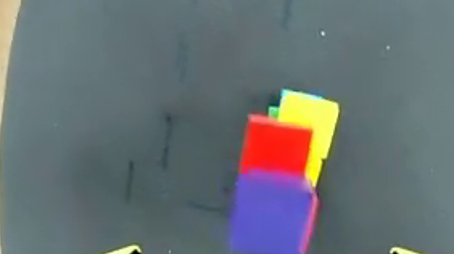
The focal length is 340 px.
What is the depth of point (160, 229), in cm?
28.5
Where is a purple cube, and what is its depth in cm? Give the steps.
Location: (274, 203)
Endpoints: (232, 210), (313, 222)
Size in the image = √((313 - 232)² + (222 - 210)²) = 82 px
True size ≈ 3.8 cm
Distance from the camera = focal length · true size / size in the image = 340 · 3.8 / 82 = 15.8 cm
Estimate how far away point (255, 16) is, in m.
0.269
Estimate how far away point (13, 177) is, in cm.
30.0
